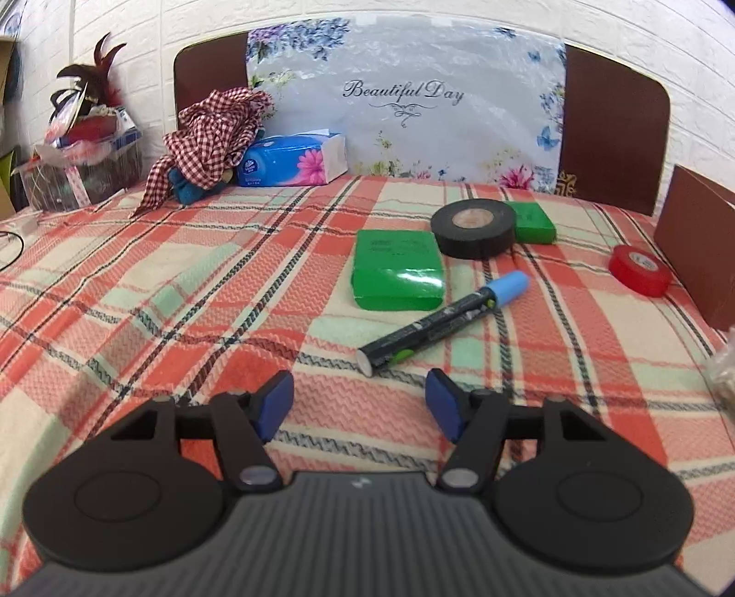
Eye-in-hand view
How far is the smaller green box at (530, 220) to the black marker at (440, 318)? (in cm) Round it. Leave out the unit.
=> 18
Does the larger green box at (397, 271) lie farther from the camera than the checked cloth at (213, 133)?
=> No.
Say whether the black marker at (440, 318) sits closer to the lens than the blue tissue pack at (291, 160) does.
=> Yes.
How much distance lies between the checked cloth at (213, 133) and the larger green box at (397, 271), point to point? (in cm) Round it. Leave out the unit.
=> 32
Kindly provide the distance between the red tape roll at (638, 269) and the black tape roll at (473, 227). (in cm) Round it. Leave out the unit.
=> 17
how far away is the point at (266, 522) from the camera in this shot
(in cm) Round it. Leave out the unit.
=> 5
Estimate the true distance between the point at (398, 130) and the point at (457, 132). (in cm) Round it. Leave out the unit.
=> 8
